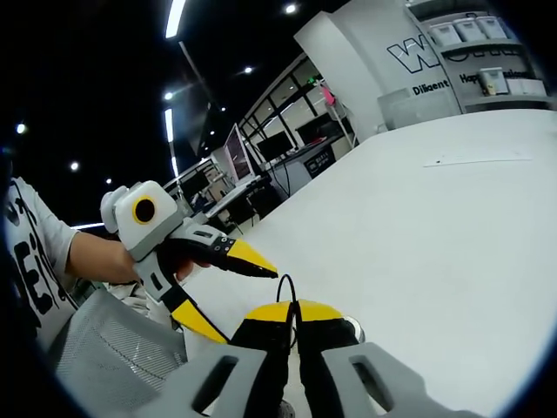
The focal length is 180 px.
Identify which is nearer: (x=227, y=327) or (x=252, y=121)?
(x=227, y=327)

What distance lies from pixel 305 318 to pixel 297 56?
403.3cm

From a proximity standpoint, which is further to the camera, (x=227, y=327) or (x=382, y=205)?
(x=382, y=205)

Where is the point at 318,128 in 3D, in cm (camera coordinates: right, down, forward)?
(46.1, -123.4, 242.3)

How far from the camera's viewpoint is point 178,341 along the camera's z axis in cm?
23.5

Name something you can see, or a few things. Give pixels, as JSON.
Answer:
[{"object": "ring", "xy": [285, 293]}]

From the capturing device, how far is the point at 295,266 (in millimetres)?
288

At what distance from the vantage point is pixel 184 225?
7.48 inches

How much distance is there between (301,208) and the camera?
505 millimetres

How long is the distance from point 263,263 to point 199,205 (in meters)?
3.79

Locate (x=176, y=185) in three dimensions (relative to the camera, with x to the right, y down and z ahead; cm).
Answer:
(-309.9, -79.8, 446.6)

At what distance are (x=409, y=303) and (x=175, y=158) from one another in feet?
16.55

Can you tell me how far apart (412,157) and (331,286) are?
16.39 inches

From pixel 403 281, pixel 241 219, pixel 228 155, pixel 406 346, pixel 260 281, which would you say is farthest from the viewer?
pixel 241 219

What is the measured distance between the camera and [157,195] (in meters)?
0.16

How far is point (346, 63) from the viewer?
1.73 meters

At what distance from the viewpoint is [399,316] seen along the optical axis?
0.407 feet

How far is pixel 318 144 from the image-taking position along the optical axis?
211.3 centimetres
